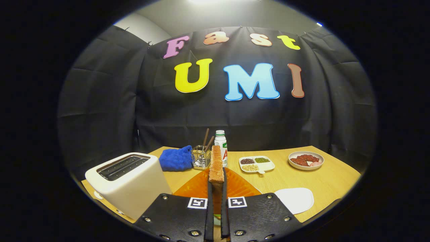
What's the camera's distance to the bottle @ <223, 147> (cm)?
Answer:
Maybe 46 cm.
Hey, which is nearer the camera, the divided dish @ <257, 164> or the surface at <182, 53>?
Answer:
That's the divided dish @ <257, 164>.
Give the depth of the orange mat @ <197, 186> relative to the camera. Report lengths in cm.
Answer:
That's 9 cm.
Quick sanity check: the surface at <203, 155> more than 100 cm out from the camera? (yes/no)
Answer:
No.
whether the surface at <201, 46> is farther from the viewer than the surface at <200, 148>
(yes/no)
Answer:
Yes.
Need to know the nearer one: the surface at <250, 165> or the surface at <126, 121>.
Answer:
The surface at <250, 165> sits closer.
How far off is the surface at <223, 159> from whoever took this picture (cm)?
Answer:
About 47 cm.
